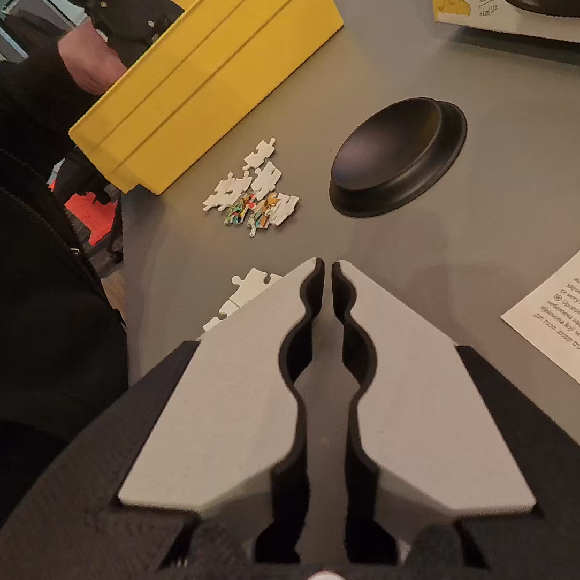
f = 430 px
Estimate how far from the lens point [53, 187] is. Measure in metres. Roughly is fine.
Around 2.32 metres.
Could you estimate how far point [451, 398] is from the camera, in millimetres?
That's 79 millimetres.
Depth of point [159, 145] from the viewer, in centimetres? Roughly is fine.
46 centimetres, roughly.
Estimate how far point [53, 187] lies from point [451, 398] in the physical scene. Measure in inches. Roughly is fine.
Around 102 inches, point to point.
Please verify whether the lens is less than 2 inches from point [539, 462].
no
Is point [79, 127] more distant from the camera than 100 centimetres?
no
